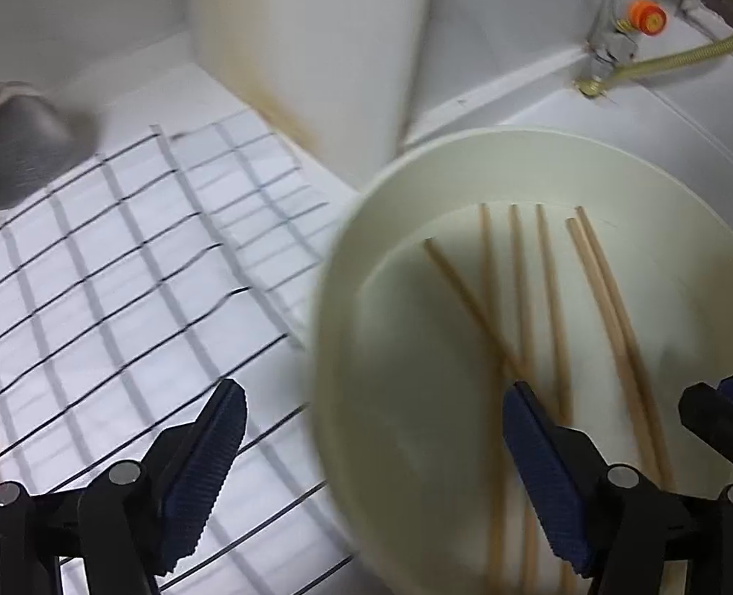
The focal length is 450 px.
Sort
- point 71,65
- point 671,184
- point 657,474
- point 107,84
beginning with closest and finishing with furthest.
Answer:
point 657,474 < point 671,184 < point 71,65 < point 107,84

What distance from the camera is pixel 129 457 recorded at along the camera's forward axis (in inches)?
8.14

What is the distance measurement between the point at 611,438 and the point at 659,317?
95 millimetres

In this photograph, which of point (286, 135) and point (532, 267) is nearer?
point (532, 267)

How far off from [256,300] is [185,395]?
0.226ft

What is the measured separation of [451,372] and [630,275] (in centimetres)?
14.9

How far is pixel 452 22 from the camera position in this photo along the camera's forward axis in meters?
0.236

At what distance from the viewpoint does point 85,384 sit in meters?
0.222

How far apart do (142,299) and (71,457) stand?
0.355ft

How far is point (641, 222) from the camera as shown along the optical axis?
0.874 ft

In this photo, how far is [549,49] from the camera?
35.2cm

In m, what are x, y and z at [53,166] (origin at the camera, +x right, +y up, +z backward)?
(-0.242, 0.096, -0.268)

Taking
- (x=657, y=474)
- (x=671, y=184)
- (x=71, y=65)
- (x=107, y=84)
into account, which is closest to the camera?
(x=657, y=474)

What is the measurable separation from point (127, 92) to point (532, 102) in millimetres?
401

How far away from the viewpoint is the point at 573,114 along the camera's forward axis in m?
0.390

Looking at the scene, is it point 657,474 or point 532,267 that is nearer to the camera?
point 657,474

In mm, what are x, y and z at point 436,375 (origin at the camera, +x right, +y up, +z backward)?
(35, -39, -219)

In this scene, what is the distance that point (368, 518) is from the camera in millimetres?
182

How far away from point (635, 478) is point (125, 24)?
467mm

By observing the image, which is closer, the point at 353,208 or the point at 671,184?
the point at 353,208

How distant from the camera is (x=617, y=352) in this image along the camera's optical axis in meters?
0.231

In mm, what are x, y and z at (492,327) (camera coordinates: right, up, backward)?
(68, -16, -233)

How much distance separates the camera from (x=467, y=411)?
211 millimetres
